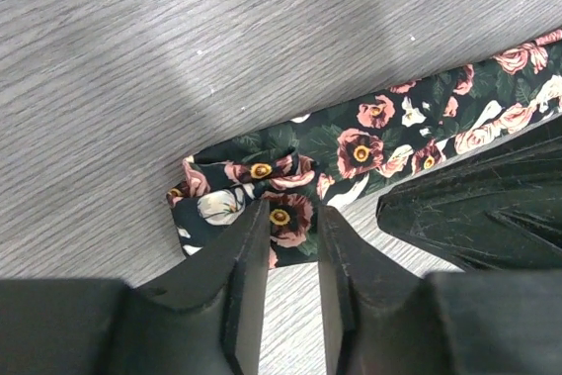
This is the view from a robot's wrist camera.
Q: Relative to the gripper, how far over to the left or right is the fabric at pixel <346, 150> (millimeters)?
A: 23 millimeters to the right.
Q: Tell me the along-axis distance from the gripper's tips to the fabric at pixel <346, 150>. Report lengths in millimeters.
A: 34 millimeters.
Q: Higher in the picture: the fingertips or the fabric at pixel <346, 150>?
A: The fabric at pixel <346, 150>.
